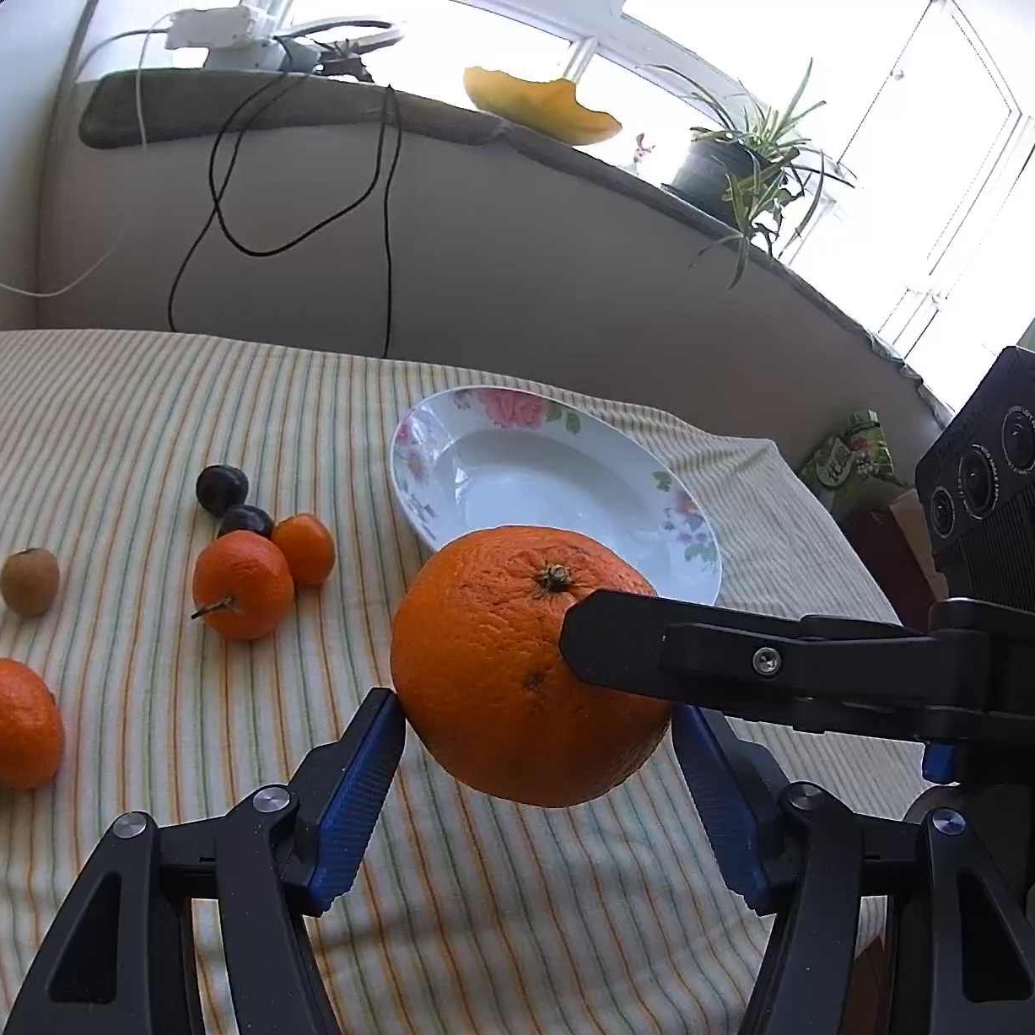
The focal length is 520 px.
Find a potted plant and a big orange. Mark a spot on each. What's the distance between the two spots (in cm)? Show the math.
Potted plant: at (743, 173), depth: about 40.7 cm
Big orange: at (486, 687), depth: about 9.1 cm
Gap across the image: about 49.1 cm
Depth gap = 40.7 - 9.1 = 31.6 cm
Total distance = sqrt(gap across the image^2 + depth gap^2) = sqrt(49.1^2 + 31.6^2) = 58.4 cm
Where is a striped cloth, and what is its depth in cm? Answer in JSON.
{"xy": [504, 946], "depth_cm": 12.0}
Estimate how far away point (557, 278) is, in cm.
49.2
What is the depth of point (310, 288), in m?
0.426
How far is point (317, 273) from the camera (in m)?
0.416
